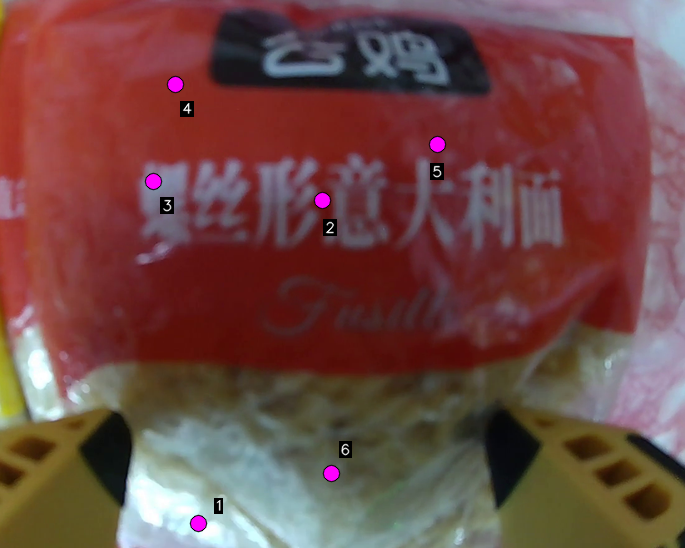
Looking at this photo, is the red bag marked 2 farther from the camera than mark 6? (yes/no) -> No
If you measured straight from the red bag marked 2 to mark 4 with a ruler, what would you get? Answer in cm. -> 3.4
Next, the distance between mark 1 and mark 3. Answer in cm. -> 9.6
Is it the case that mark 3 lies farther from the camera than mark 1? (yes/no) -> No
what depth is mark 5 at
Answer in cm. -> 6.6
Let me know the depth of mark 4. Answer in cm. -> 6.5
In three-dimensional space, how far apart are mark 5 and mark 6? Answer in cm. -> 7.2
